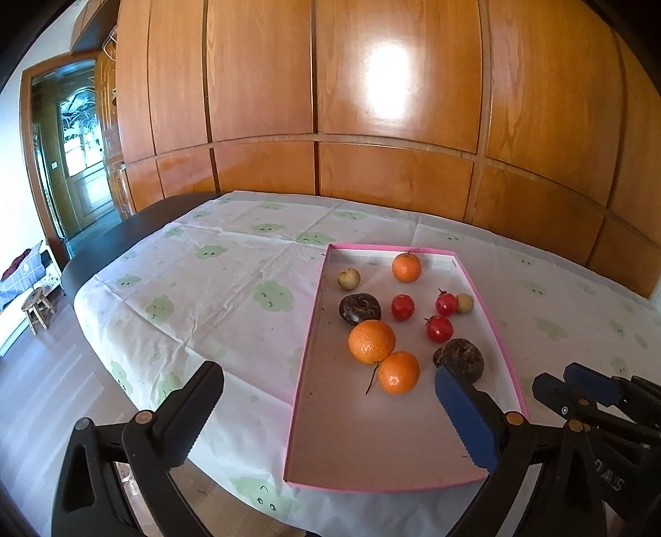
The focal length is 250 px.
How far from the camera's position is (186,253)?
1.356ft

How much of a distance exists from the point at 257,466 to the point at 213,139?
0.834 metres

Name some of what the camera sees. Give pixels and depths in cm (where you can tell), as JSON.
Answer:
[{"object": "shallow pink-edged tray", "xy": [306, 359], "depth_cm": 20.6}, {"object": "door", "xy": [79, 165]}, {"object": "small stool", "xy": [37, 310]}]

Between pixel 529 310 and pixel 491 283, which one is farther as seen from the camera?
pixel 491 283

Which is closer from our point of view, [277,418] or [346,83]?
[277,418]

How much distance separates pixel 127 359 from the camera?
22.7cm

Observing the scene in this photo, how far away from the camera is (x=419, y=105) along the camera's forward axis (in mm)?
406

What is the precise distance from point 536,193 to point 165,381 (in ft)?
2.373

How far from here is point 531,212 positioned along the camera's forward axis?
1.390 feet

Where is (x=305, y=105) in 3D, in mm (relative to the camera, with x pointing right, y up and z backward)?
(-57, 441, -496)

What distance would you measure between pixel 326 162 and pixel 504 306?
19.70 inches

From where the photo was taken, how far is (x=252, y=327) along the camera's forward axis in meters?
0.269

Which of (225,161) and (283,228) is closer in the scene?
(283,228)

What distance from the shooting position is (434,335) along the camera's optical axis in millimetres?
234

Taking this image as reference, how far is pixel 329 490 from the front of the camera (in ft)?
0.385

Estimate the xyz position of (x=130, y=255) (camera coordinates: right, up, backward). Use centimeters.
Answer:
(-43.2, 7.3, -42.8)

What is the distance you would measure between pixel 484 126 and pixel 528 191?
17.2 centimetres

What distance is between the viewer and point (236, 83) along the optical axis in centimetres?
49.9
